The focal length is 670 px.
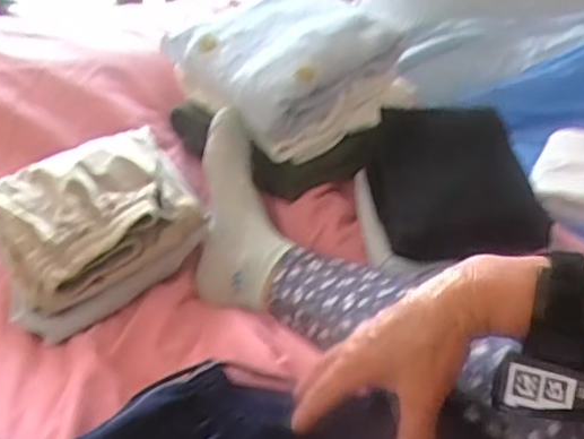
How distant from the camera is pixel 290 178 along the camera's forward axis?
0.781m

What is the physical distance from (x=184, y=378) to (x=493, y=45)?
63.1 cm

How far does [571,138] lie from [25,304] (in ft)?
2.093

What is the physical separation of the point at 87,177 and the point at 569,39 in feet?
2.231

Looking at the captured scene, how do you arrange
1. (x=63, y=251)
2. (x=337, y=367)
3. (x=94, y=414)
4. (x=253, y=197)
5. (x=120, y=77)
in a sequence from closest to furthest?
1. (x=337, y=367)
2. (x=94, y=414)
3. (x=63, y=251)
4. (x=253, y=197)
5. (x=120, y=77)

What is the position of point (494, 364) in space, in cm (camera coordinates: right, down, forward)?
(14.0, 10.1, 45.8)

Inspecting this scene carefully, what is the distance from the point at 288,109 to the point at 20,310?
1.115ft

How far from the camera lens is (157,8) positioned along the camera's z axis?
127.3 centimetres

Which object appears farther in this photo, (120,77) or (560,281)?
(120,77)

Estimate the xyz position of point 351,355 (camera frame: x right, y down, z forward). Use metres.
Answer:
(0.038, 0.087, 0.428)

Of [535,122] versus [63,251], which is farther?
[535,122]

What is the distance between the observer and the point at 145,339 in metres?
0.642

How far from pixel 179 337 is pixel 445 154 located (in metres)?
0.318

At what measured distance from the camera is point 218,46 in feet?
2.593

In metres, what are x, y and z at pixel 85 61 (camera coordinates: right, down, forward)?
(-0.292, -0.223, 0.958)

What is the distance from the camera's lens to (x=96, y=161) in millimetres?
739

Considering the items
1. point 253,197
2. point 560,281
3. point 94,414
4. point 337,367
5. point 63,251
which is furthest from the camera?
point 253,197

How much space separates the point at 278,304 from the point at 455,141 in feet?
0.787

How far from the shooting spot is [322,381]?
17.44 inches

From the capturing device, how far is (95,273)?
0.663 metres

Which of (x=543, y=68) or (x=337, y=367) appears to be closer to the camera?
(x=337, y=367)

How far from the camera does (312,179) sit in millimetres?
780

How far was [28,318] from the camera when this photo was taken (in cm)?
66.5
